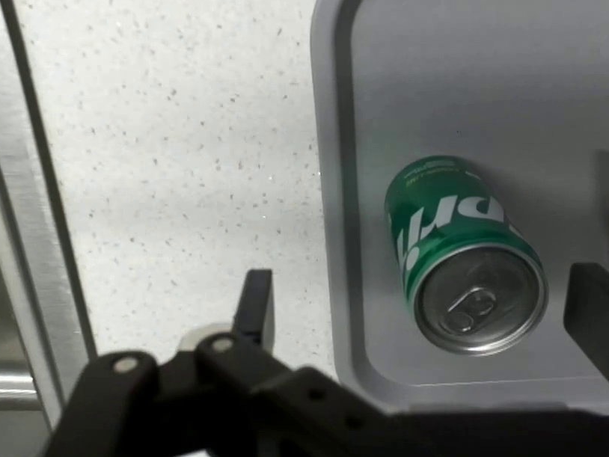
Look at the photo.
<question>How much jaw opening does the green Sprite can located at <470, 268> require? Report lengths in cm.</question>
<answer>5.0 centimeters.</answer>
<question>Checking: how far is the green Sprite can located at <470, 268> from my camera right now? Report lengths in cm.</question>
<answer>21.4 centimeters.</answer>
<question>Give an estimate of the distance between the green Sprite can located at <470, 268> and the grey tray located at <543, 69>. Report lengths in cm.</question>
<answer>13.0 centimeters.</answer>
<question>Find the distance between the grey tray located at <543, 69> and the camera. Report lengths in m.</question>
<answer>0.280 meters.</answer>
